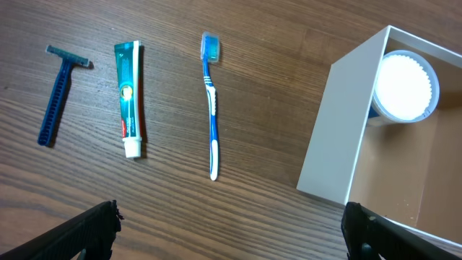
Seen from the camera, to align the gripper with the toothpaste tube, should I move the toothpaste tube left or right?
Answer:
Right.
Rotating the image by a full turn, which half holds the toothpaste tube, left or right?
Answer:
Left.
